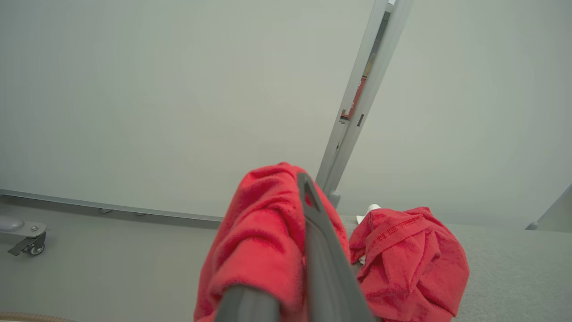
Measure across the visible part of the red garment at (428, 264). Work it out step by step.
Physical size ≈ 12.6 cm
Endpoints: (362, 267), (467, 263)
Size in the image = √((467 - 362)² + (267 - 263)²) = 105 px
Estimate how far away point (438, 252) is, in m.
0.24
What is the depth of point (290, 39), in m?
0.49
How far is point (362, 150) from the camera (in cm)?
64.5
